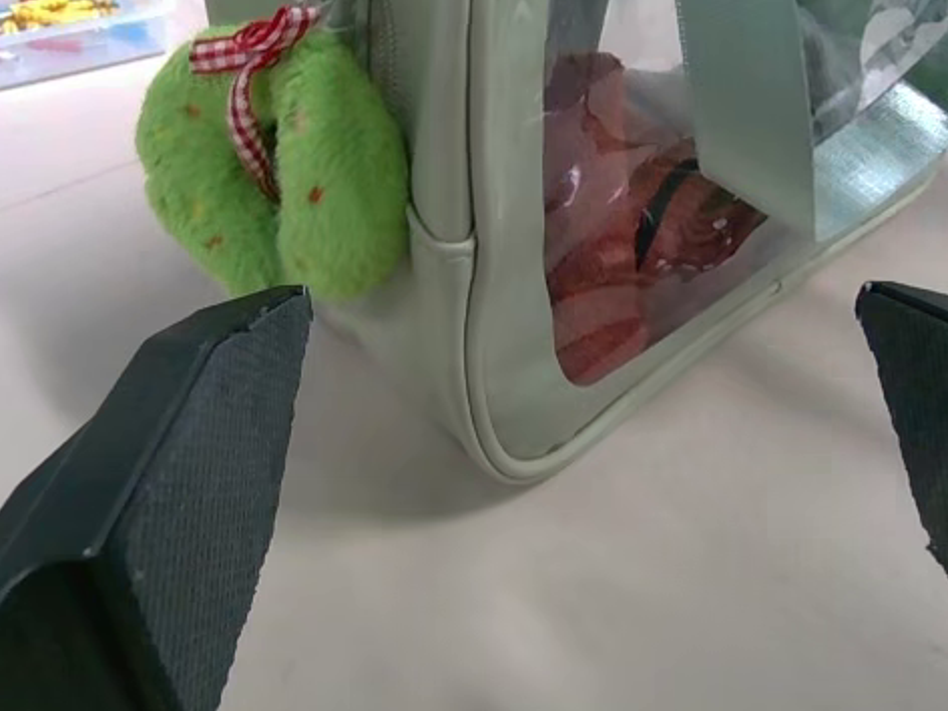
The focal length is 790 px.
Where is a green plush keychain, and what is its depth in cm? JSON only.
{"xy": [266, 137], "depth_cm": 15.8}
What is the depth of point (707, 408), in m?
0.214
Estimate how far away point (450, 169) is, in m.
0.143
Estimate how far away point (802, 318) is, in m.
0.246
